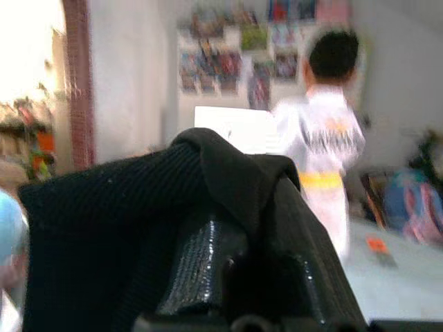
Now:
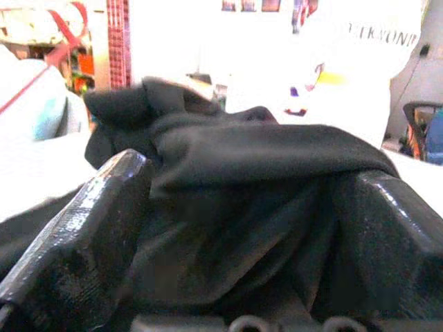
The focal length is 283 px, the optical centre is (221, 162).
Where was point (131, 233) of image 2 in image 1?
on the gripper
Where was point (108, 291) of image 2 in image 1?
on the gripper
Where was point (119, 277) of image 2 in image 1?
on the gripper
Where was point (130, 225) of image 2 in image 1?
on the gripper
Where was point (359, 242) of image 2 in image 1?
on the gripper
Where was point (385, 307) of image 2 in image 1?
on the gripper
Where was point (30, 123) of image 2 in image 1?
out of view
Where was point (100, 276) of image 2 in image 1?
on the gripper
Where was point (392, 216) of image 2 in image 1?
on the gripper
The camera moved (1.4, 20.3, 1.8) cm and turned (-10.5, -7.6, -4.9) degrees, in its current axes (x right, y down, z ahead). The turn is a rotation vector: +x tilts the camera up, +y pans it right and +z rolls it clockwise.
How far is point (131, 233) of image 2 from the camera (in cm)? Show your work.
Match in image 1: it moves with the camera, so can't triangulate
Depth by eye ≈ 7.7 cm
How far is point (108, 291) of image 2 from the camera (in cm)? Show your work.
Match in image 1: it moves with the camera, so can't triangulate
Depth by eye ≈ 6.5 cm
